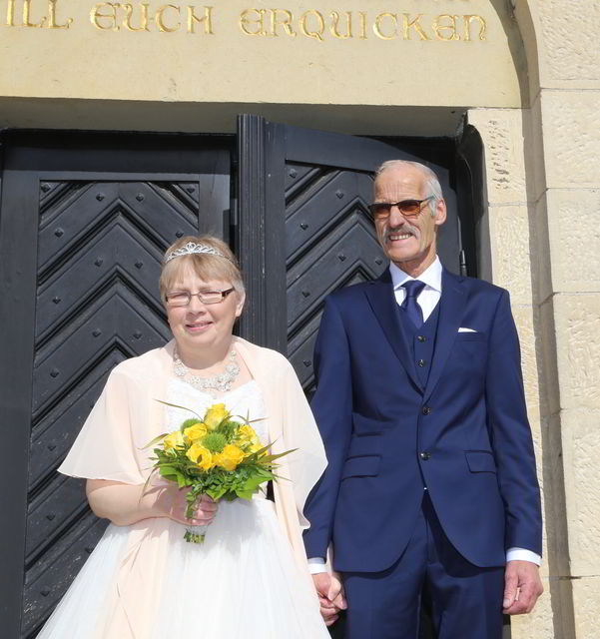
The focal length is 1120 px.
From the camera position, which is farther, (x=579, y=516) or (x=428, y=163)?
(x=428, y=163)

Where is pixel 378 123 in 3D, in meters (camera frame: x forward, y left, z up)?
(5.55, -0.39, 0.97)

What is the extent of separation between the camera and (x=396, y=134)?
568 cm

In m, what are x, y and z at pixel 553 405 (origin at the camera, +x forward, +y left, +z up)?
(4.90, -1.11, -0.38)

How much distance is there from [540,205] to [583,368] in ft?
2.67

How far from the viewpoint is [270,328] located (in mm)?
5102

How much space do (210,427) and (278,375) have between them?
54 cm

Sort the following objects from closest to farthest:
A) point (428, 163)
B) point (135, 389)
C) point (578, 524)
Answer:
point (135, 389)
point (578, 524)
point (428, 163)

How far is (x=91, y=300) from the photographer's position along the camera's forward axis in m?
5.34

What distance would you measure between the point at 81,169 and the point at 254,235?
995 millimetres

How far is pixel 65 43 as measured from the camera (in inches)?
209

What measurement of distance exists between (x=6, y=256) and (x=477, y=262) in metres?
2.26

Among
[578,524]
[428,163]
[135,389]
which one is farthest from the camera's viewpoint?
[428,163]

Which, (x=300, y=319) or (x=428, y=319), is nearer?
(x=428, y=319)

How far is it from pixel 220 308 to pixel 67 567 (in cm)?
184

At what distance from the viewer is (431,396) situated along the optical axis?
3.97 metres

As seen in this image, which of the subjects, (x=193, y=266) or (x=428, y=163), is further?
(x=428, y=163)

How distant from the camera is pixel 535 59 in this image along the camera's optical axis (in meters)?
5.29

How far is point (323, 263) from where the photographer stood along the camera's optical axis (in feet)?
17.7

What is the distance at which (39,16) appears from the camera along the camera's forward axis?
5352mm

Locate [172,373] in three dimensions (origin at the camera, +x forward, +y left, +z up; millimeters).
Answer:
(3828, 438, -186)

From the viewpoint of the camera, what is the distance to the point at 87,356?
5246 mm

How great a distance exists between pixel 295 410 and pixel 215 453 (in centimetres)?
57
